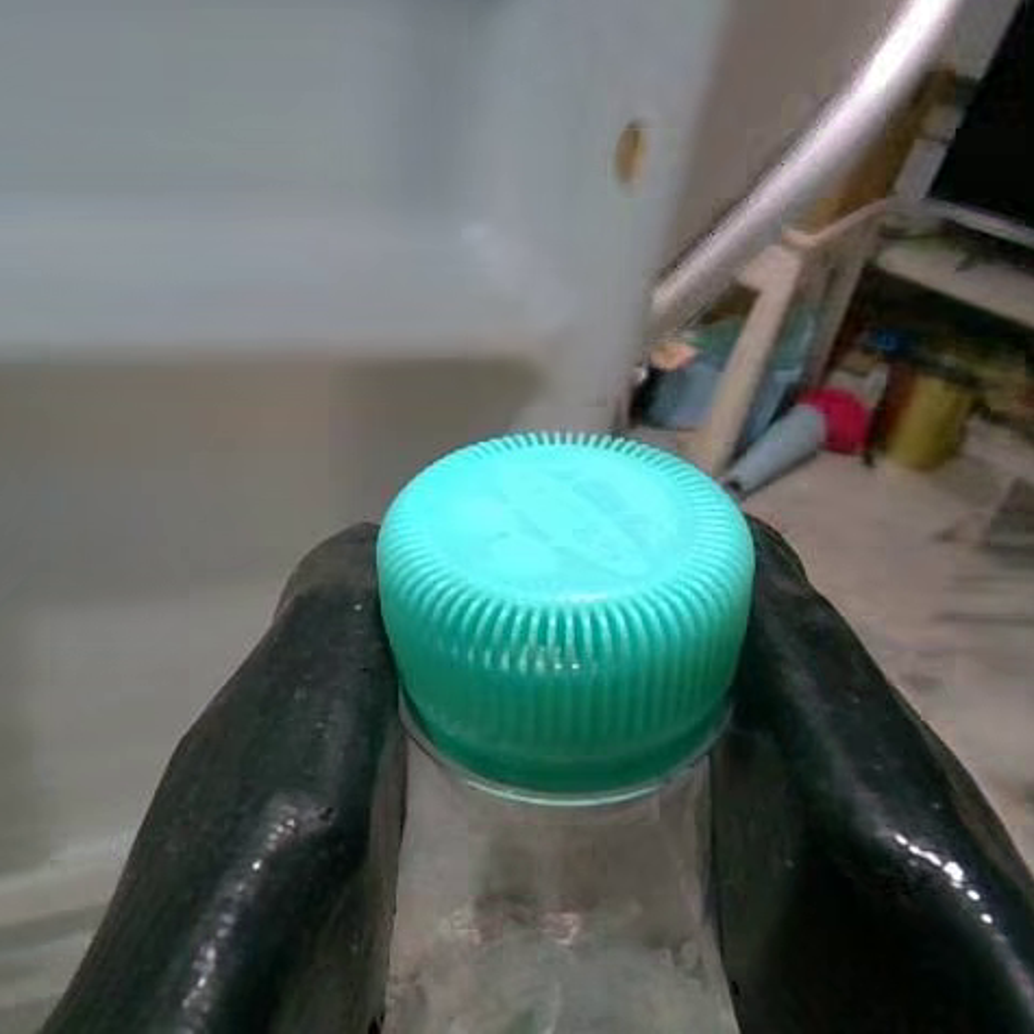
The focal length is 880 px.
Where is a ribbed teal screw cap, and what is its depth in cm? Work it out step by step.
Position in the image: (567, 575)
Endpoints: (384, 613), (747, 613)
Apparent span = 747 - 384 = 363 px
Physical span ≈ 2.9 cm
Distance = focal length * physical span / apparent span = 880 * 2.9 / 363 = 7.0 cm
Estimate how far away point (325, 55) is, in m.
0.253
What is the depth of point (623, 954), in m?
0.082
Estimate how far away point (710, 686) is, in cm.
6.8
